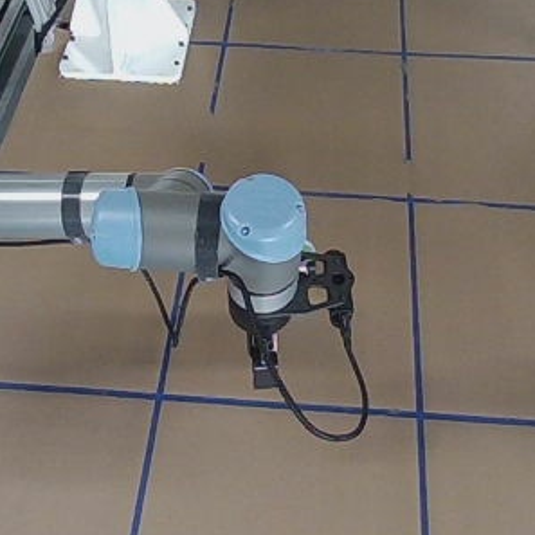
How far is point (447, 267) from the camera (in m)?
1.159
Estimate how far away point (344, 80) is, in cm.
142.1
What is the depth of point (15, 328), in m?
1.090
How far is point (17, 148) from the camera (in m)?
1.306
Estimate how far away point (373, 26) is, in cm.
152.2
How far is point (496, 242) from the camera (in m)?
1.188
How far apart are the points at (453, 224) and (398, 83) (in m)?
0.364
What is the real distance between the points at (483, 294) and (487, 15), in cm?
75.0
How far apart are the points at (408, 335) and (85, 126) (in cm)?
75.8
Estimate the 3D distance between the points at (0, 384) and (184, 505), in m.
0.347
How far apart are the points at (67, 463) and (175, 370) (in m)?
0.202
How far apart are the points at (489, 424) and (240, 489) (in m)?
0.382
